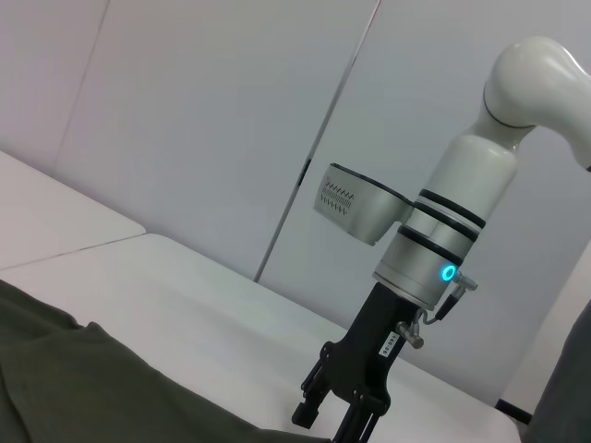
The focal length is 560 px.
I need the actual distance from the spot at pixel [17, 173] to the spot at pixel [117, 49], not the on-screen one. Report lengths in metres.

That's roughly 0.245 metres.

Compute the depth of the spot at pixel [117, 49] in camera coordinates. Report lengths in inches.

I'd say 34.1 inches.

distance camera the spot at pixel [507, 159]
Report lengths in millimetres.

About 440 millimetres from the camera.

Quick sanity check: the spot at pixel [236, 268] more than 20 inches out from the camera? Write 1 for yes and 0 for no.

1

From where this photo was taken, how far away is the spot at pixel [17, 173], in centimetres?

About 87.1 centimetres.

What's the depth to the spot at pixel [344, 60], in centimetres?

78.2 centimetres, roughly.

